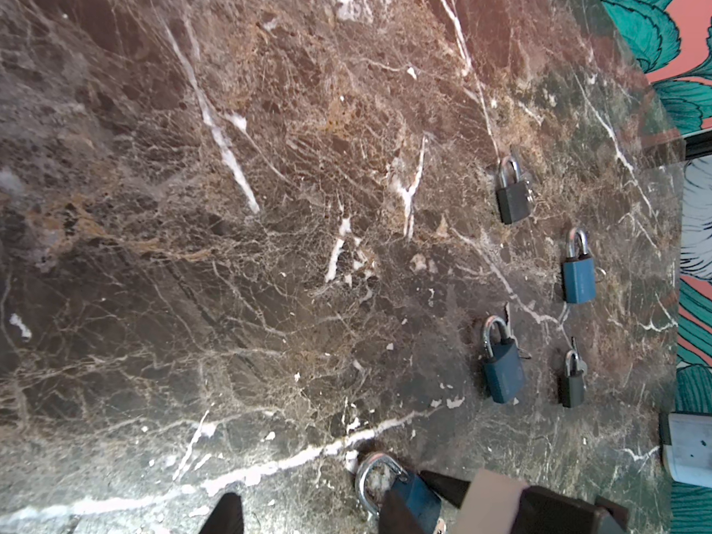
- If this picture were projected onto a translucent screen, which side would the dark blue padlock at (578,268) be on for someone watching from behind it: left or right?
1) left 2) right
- 1) left
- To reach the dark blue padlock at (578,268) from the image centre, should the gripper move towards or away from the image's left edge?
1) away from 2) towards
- 1) away from
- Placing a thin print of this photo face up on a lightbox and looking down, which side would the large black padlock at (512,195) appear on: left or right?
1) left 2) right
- 2) right
